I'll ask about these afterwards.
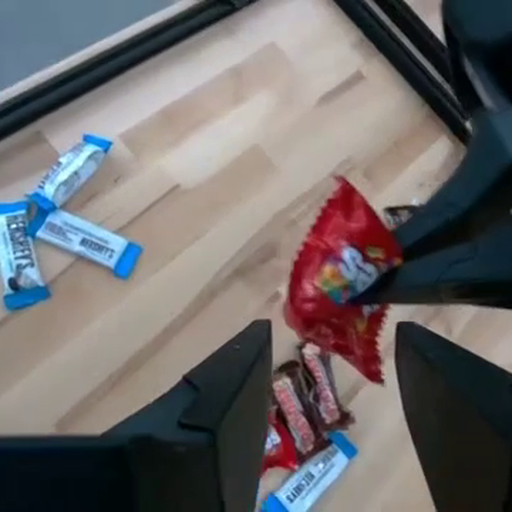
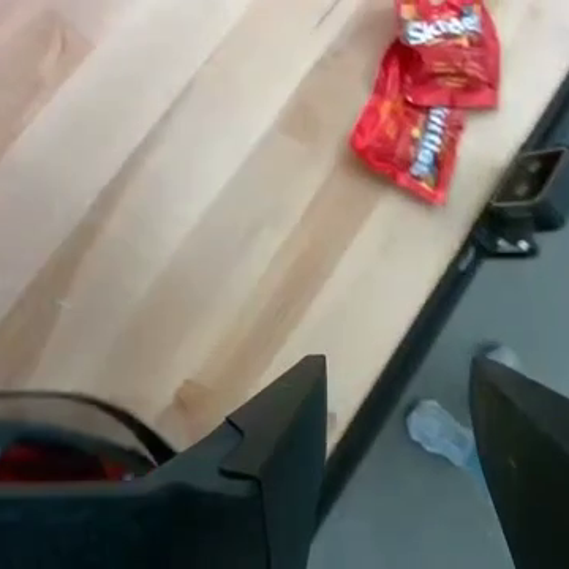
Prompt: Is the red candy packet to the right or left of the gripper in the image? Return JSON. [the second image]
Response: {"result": "right"}

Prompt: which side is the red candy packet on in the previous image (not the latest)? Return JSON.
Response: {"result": "right"}

